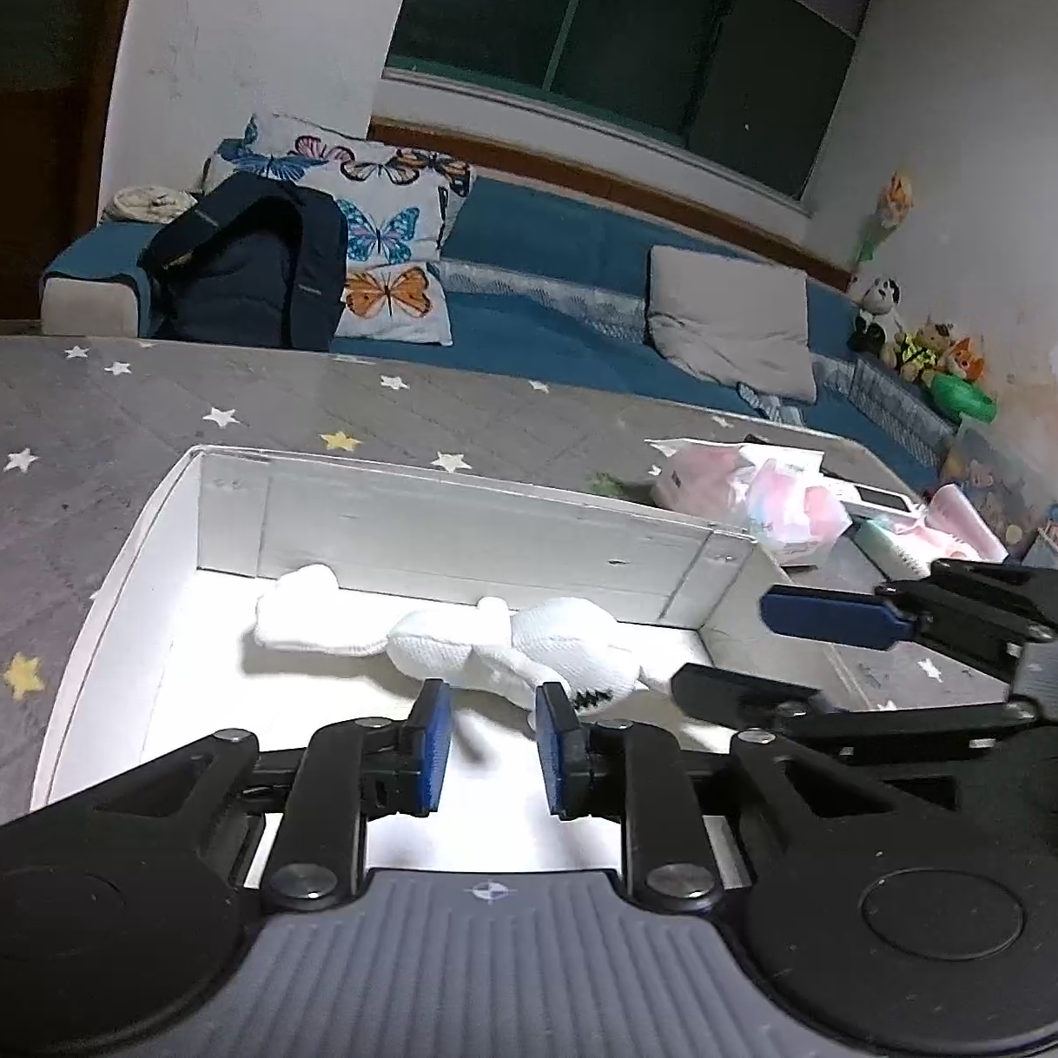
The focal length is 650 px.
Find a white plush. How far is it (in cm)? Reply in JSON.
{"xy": [486, 648], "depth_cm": 24.5}
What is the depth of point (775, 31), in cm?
200.7
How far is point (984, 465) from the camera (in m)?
1.53
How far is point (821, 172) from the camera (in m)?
2.40
